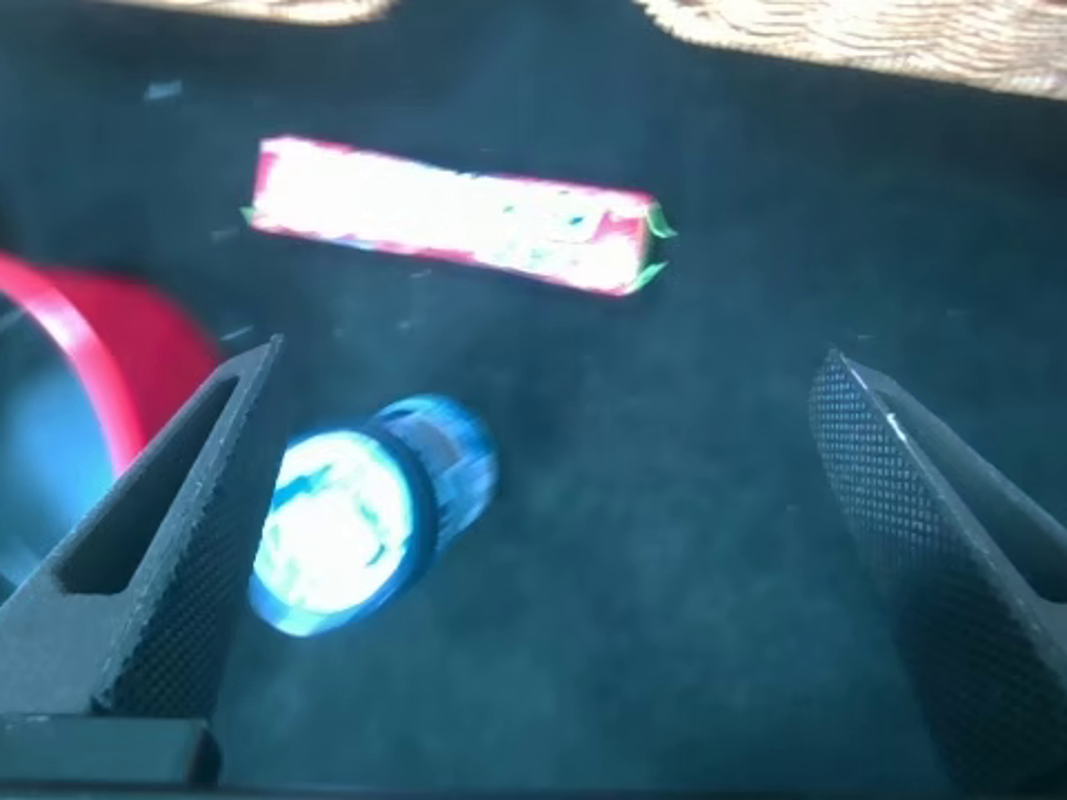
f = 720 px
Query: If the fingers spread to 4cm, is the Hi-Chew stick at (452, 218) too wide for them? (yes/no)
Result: No
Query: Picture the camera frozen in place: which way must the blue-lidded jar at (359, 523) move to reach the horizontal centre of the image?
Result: Right
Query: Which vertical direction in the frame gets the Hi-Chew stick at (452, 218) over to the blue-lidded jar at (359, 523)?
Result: Down
